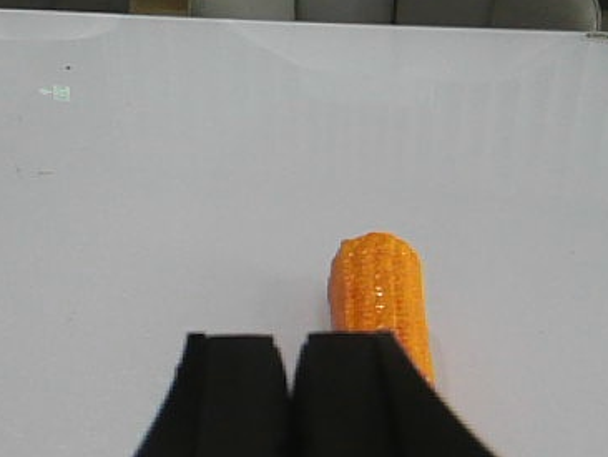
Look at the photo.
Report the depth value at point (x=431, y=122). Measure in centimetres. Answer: I'd estimate 65.6cm.
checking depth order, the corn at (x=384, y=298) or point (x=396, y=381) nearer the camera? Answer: I'd say point (x=396, y=381).
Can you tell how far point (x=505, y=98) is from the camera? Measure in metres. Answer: About 0.702m from the camera.
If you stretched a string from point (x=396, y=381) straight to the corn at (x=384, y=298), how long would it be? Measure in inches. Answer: About 10.7in, straight-line.
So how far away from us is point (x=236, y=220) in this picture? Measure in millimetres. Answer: Looks like 514mm.
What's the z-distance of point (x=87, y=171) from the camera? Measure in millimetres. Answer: 568mm.
